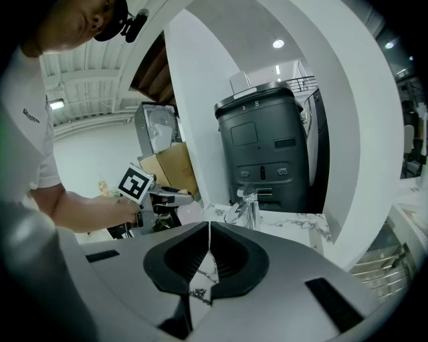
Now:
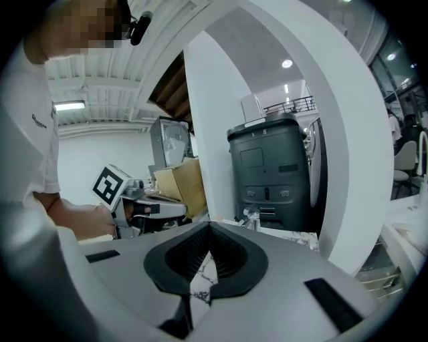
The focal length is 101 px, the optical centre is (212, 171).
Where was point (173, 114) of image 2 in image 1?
[157, 99]
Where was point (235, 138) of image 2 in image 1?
[224, 114]
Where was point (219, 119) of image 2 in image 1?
[206, 97]
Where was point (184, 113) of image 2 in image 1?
[169, 97]
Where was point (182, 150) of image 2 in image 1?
[170, 136]
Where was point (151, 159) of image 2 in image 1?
[138, 150]
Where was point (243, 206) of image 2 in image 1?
[237, 187]
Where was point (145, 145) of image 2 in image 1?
[130, 136]
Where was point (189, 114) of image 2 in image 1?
[174, 97]
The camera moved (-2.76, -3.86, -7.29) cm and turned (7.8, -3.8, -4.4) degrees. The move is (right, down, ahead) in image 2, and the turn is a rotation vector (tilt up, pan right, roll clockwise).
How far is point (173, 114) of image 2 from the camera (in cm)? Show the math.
Match in image 1: (157, 99)
Lens distortion: too large to triangulate
Depth ≈ 216.3 cm
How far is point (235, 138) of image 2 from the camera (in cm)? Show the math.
Match in image 1: (224, 114)
Lens distortion: too large to triangulate
Depth ≈ 73.0 cm
